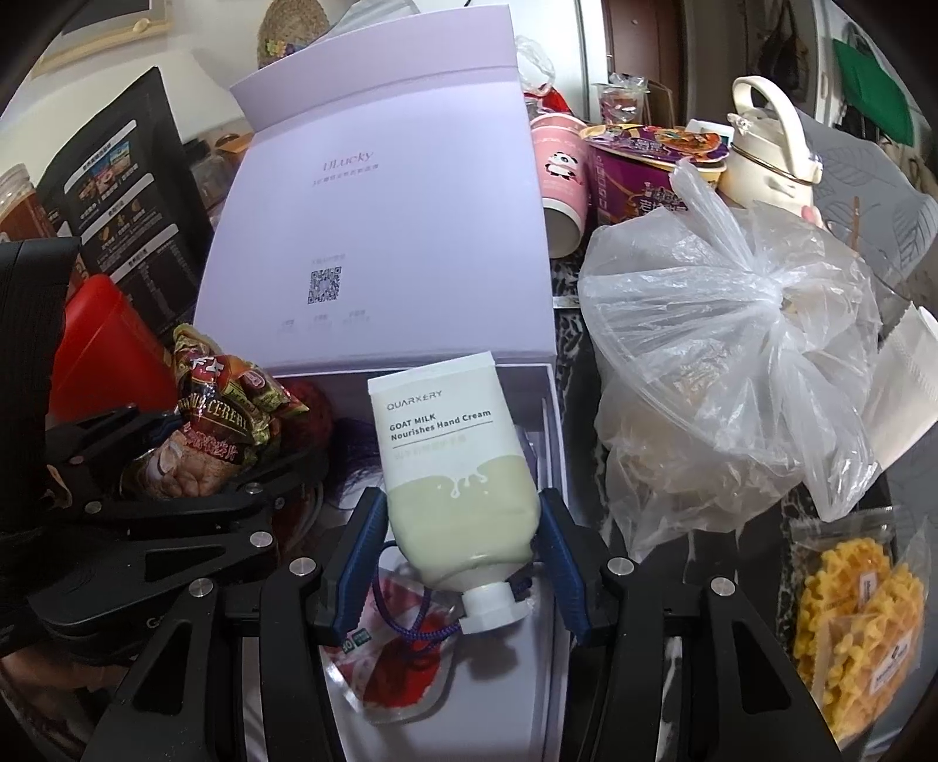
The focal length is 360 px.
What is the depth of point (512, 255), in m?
0.154
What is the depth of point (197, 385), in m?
0.107
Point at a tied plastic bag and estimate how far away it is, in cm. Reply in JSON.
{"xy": [727, 364], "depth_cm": 9.4}
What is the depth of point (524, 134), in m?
0.161
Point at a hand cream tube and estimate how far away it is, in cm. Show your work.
Location: (458, 475)
Endpoints: (389, 513), (532, 480)
Span in the image = √((532 − 389)² + (513 − 480)²) = 147 px
Physical span ≈ 4.7 cm
Distance = focal length × physical span ÷ span in the image = 360 × 4.7 ÷ 147 = 11.5 cm
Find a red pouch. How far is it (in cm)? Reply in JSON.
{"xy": [405, 657], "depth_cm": 12.2}
